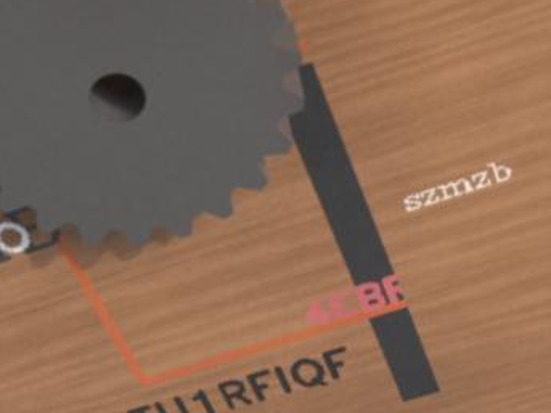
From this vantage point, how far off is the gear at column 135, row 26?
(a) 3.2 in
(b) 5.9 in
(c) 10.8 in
(b) 5.9 in
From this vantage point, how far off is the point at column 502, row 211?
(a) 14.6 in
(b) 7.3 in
(b) 7.3 in
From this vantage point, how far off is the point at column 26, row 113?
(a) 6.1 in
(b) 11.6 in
(a) 6.1 in
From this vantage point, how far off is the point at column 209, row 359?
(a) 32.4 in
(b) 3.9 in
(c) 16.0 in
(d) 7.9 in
(d) 7.9 in
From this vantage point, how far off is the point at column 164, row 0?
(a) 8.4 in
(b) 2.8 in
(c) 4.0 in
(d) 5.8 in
(d) 5.8 in
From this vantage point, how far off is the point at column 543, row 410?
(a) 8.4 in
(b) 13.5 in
(a) 8.4 in
